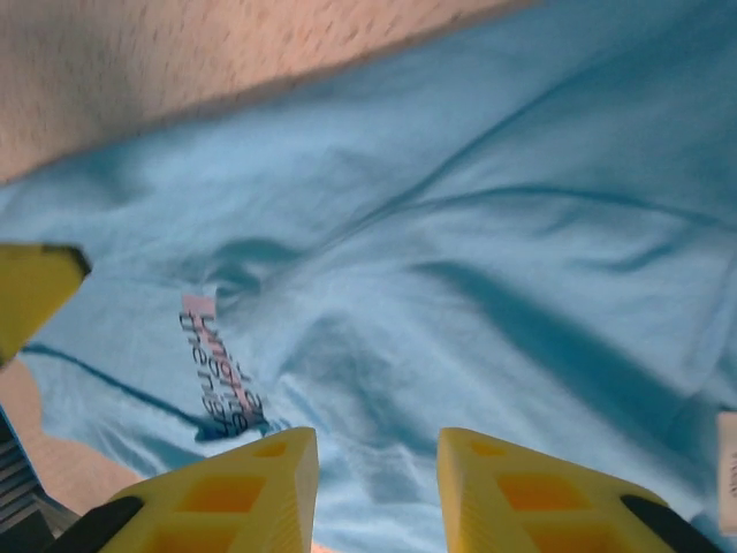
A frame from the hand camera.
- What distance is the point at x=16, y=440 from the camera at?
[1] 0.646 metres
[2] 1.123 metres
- 1
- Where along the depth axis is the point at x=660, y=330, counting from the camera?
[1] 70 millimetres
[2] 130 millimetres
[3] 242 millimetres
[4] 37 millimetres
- 2
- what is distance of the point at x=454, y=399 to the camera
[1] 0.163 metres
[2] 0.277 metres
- 1
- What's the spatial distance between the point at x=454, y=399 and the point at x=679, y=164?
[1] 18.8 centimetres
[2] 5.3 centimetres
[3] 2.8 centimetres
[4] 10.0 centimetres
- 4
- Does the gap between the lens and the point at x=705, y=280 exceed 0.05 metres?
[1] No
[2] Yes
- 2
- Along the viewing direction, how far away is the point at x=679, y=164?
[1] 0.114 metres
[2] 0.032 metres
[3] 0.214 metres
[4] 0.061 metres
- 1
